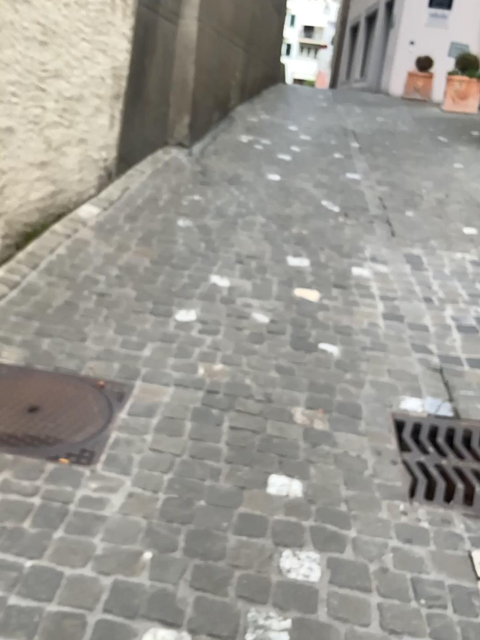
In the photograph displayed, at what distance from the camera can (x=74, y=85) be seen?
146 inches

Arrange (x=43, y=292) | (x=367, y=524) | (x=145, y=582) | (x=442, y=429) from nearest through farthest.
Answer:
(x=145, y=582), (x=367, y=524), (x=442, y=429), (x=43, y=292)

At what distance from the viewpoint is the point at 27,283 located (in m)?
3.08

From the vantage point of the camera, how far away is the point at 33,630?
147 cm

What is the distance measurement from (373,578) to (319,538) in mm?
173

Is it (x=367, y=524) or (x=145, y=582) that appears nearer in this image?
(x=145, y=582)

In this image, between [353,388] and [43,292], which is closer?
[353,388]

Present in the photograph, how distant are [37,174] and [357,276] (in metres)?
1.63

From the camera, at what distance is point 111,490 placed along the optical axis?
193 cm

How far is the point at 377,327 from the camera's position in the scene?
10.4ft

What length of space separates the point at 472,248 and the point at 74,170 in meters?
2.36

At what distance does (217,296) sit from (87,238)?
821 mm

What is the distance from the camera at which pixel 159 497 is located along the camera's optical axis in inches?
75.9

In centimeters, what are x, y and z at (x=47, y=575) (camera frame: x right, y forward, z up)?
(-42, 161, -56)

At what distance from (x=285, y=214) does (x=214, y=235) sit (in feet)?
2.39

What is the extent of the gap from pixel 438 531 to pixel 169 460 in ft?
2.51

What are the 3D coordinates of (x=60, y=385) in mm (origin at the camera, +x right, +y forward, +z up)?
(-585, 2396, -212)

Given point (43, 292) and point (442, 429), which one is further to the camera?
point (43, 292)

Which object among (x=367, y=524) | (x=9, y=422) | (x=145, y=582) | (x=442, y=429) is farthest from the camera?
(x=442, y=429)

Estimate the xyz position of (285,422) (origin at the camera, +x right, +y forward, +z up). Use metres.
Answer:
(0.15, 2.36, -0.33)

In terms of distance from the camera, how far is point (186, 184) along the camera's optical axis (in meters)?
4.91

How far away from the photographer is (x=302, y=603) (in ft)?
5.39

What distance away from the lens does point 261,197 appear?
4829 millimetres
